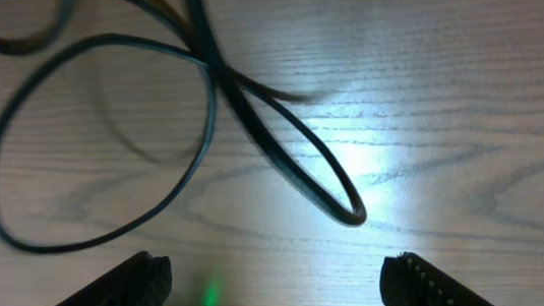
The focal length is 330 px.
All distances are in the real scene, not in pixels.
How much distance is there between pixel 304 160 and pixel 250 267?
0.12 metres

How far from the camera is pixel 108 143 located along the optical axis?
0.22 m

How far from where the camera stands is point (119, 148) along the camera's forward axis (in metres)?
0.22

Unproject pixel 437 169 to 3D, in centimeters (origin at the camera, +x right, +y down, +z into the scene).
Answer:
(10.2, 1.0, 20.0)

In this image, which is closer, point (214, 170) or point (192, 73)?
point (192, 73)

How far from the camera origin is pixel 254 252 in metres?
0.26

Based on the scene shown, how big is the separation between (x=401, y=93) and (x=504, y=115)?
0.06 metres

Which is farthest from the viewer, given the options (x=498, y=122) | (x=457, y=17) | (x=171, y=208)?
(x=171, y=208)

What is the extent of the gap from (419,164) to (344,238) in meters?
0.08

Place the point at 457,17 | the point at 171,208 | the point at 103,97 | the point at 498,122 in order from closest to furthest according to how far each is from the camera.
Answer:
the point at 457,17
the point at 498,122
the point at 103,97
the point at 171,208

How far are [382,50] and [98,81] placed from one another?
0.16 meters

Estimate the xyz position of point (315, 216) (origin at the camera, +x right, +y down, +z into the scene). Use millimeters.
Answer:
(31, 45, 234)

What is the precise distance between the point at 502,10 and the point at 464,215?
0.424 ft

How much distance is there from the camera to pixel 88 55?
0.18 metres

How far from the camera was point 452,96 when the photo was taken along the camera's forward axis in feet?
0.57

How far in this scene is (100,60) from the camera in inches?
7.34

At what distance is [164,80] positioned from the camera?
0.19 meters

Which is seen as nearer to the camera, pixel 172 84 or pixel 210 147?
pixel 172 84

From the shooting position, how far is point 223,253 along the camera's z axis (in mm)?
269

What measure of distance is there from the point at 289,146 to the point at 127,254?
0.599ft

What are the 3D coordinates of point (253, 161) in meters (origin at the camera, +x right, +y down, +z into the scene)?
(-0.012, 0.005, 0.213)

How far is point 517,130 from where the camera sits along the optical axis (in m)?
0.18

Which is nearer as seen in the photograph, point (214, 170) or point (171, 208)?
point (214, 170)
